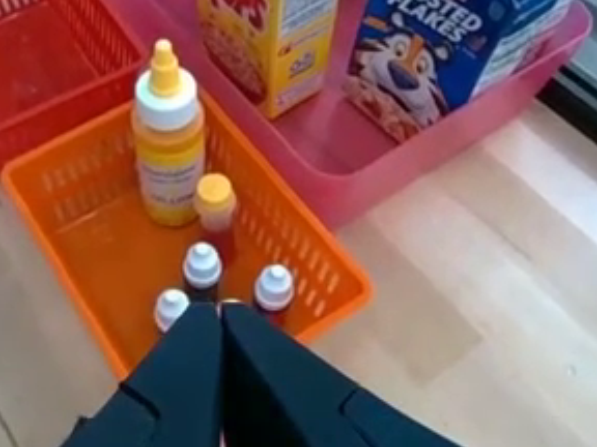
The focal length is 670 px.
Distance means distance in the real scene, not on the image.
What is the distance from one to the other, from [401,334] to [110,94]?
19.6cm

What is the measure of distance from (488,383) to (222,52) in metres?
0.23

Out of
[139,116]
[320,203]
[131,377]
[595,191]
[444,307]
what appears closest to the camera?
[131,377]

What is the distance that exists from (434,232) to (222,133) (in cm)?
12.9

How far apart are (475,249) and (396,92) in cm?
9.5

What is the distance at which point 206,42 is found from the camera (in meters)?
0.42

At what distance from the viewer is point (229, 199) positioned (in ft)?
1.00

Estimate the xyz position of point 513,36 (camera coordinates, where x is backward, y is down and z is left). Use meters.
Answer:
(-0.323, -0.084, -0.093)

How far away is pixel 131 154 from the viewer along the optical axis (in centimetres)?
35.5

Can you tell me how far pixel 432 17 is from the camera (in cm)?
33.9

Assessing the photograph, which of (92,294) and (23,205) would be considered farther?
(92,294)

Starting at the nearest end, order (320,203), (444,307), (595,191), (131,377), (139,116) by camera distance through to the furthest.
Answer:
(131,377) < (139,116) < (320,203) < (444,307) < (595,191)

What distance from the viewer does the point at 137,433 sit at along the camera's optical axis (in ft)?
0.20

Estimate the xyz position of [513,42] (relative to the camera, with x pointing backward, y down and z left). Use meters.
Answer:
(-0.328, -0.082, -0.094)

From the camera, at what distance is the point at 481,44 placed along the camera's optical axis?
325mm

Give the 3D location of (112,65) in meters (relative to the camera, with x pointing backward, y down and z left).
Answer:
(-0.394, -0.096, 0.112)

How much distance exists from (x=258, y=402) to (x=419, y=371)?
27.4 centimetres

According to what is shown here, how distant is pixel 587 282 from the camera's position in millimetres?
380

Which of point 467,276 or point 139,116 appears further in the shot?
point 467,276

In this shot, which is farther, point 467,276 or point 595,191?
point 595,191

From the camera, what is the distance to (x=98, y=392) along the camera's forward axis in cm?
31.7

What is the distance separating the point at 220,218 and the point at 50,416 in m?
0.13

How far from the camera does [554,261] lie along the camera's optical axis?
384 mm
